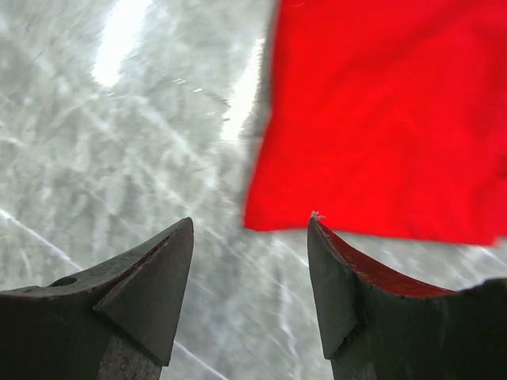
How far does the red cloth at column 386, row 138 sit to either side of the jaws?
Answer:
Right: 3.8 inches
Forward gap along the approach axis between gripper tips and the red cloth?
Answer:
3.7 inches
